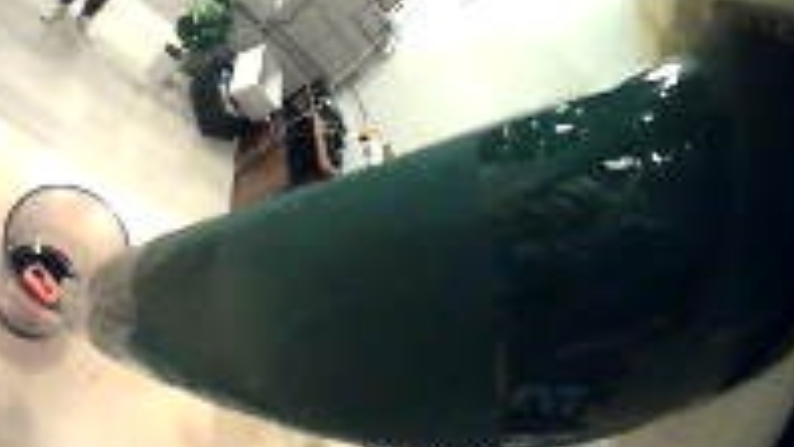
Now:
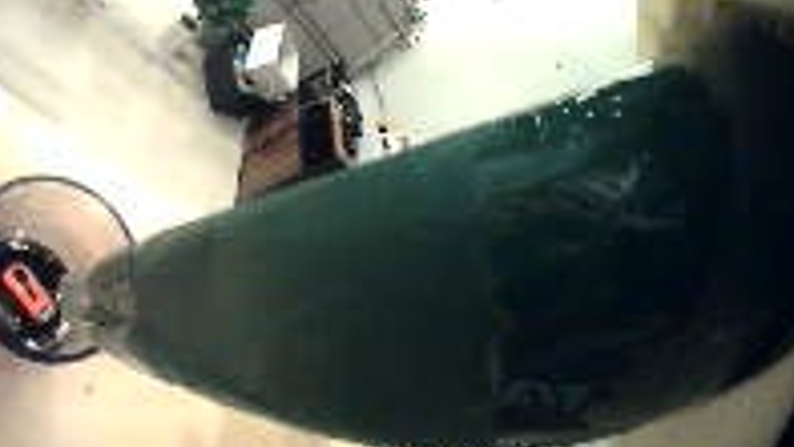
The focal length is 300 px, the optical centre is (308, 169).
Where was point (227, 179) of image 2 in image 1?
[220, 198]
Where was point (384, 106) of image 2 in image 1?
[366, 117]
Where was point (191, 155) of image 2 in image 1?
[183, 178]
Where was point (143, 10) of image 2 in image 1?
[129, 43]
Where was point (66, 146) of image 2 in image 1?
[67, 172]
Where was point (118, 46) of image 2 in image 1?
[108, 78]
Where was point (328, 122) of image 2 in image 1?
[312, 137]
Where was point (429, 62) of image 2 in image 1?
[407, 72]
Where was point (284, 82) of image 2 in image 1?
[268, 102]
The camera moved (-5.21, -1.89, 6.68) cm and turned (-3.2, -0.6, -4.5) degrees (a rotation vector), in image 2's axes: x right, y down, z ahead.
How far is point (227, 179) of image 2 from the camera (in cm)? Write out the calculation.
In image 1: (220, 198)
Lens distortion: small
Without the rotation = (220, 198) rotated by (3.2, 0.6, 4.5) degrees = (222, 174)
Parallax in x = 222 − 227 = -5 px, too small to triangulate
Estimated depth ≈ 176.9 cm
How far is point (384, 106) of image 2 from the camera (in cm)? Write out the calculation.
In image 1: (366, 117)
Lens distortion: small
Without the rotation = (366, 117) rotated by (3.2, 0.6, 4.5) degrees = (375, 104)
Parallax in x = 375 − 384 = -9 px, too small to triangulate
Estimated depth ≈ 197.3 cm
